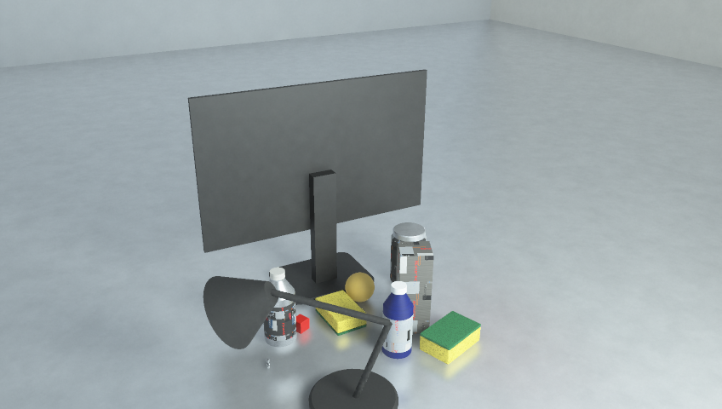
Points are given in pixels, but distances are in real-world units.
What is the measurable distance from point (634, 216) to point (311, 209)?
1.015 meters

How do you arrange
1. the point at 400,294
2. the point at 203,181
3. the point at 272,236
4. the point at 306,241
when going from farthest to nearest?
the point at 306,241
the point at 272,236
the point at 203,181
the point at 400,294

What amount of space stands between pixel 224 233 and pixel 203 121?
25.4cm

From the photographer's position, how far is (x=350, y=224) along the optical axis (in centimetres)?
186.0

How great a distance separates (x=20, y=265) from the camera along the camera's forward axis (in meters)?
1.636

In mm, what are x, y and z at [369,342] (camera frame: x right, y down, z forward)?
(18, 286, 1358)

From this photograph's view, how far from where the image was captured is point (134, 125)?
2668 mm

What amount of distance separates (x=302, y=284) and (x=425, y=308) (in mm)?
329

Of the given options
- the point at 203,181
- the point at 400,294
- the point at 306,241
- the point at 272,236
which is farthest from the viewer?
the point at 306,241

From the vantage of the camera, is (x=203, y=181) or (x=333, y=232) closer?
(x=203, y=181)

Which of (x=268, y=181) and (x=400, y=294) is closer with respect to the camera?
(x=400, y=294)

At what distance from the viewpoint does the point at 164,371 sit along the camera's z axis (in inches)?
49.97

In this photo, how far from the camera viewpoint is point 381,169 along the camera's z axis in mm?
1549

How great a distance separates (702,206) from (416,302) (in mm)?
1134

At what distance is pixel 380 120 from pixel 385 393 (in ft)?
2.014

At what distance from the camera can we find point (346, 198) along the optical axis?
1.534 metres

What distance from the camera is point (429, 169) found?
2254mm

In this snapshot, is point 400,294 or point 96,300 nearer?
point 400,294

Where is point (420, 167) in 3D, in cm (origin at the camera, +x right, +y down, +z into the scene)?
(14.4, -9.0, 160.1)

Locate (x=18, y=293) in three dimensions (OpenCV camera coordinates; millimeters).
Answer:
(-792, 206, 1519)

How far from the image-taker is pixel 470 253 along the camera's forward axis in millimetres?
1710

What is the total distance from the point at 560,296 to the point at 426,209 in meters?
0.547

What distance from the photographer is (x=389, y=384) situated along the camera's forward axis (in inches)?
47.77
